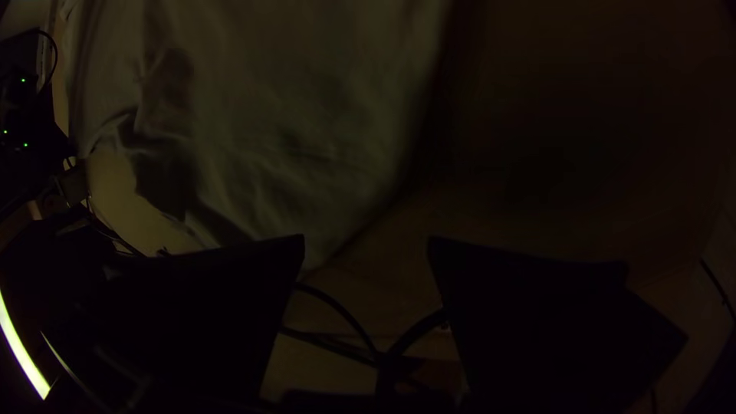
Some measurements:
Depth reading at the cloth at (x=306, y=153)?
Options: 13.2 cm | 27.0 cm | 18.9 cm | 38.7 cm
13.2 cm
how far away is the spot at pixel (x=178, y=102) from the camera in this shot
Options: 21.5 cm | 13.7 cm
13.7 cm
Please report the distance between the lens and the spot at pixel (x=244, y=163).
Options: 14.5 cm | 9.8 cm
14.5 cm
